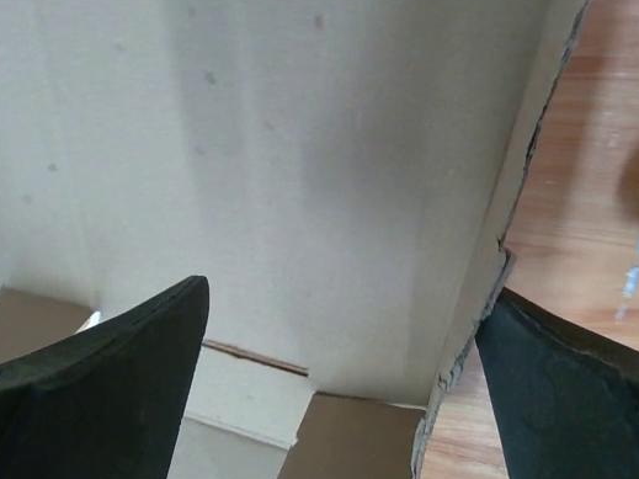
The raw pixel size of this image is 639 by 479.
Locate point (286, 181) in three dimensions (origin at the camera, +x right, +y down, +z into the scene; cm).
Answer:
(-1.3, -2.3, 19.0)

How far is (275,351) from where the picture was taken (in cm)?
24.2

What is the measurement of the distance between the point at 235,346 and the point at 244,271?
0.164 feet

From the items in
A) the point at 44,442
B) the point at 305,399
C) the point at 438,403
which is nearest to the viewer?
the point at 44,442

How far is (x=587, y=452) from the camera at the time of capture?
79 millimetres

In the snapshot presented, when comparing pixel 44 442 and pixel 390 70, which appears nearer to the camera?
pixel 44 442

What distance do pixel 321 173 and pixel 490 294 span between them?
81 millimetres

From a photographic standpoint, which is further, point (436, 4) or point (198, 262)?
point (198, 262)

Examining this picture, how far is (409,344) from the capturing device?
8.45 inches

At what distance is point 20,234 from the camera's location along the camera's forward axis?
253 mm

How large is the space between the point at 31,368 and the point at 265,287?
0.14 metres

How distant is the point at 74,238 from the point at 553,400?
0.748 feet

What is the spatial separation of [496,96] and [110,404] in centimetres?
13.6

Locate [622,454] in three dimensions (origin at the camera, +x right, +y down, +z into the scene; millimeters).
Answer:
(44, 32, 69)

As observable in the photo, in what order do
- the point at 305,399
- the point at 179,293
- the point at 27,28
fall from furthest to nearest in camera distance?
the point at 305,399 → the point at 27,28 → the point at 179,293

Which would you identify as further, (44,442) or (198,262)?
(198,262)

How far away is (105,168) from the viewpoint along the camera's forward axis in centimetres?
21.4

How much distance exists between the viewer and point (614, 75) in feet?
0.45

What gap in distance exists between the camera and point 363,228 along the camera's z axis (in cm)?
19.1

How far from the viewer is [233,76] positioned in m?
0.17

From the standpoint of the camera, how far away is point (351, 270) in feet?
0.67

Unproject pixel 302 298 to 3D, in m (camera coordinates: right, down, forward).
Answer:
(-0.008, 0.027, 0.219)

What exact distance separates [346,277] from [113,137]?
11.5cm
